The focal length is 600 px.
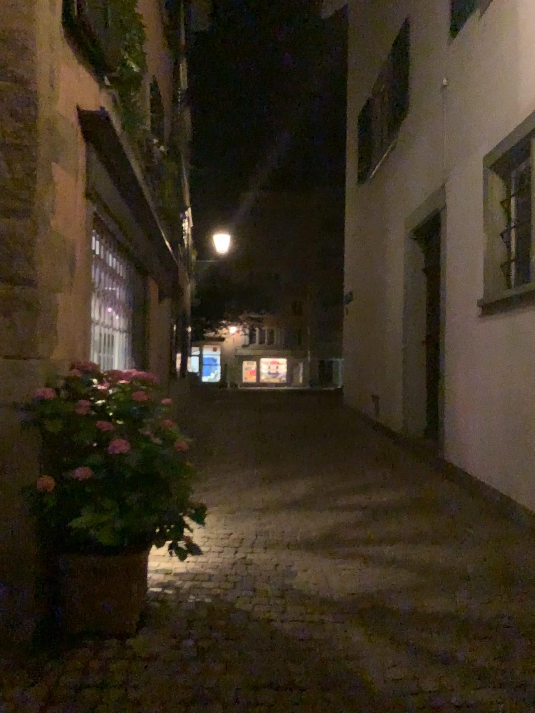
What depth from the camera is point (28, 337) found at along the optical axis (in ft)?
9.43

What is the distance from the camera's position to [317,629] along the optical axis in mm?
3049

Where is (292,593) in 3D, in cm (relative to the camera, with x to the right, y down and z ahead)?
(15, 142, 347)

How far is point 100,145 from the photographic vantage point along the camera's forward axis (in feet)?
12.1

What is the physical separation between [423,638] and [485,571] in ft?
3.33

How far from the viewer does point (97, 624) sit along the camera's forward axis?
2.93 meters

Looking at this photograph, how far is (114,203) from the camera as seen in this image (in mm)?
4086

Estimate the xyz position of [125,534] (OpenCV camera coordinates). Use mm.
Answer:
(-661, 873, 2799)

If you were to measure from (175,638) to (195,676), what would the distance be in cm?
34

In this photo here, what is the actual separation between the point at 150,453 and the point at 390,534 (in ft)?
7.44

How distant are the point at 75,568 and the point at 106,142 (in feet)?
8.21

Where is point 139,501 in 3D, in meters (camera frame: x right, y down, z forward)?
(-0.63, 0.75, 2.94)

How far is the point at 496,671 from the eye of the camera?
2.70 m

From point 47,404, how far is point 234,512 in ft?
8.39

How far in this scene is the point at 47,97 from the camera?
299cm

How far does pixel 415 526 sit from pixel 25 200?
11.9 feet

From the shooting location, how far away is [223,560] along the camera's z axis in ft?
13.0

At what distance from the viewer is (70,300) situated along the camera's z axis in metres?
3.32
